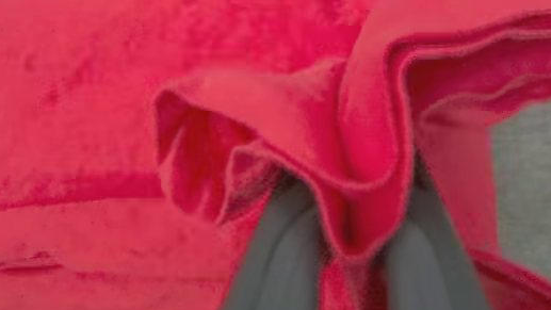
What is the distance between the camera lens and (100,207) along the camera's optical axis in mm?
191

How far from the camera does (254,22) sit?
0.177m

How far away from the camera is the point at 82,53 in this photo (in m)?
0.194

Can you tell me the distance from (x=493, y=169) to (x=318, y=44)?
0.069 meters

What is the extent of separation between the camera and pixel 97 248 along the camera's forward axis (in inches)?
7.40

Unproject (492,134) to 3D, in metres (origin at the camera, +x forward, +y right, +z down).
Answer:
(0.156, 0.067, -0.006)

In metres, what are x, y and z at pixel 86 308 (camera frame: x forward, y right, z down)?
(0.196, -0.063, 0.051)

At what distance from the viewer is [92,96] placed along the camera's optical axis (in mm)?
194

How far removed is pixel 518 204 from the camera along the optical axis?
154mm

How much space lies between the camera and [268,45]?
0.578 feet

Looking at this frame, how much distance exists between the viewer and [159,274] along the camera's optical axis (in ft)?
0.596
